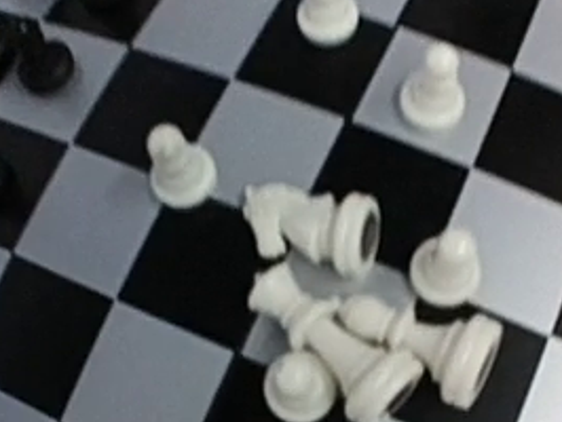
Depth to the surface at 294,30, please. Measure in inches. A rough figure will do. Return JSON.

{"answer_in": 7}

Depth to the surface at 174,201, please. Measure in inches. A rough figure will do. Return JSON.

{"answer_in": 7}

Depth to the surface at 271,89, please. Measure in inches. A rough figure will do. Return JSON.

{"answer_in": 7}

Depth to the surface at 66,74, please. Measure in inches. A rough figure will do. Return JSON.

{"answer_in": 7}

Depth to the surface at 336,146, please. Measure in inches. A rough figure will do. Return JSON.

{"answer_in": 7}

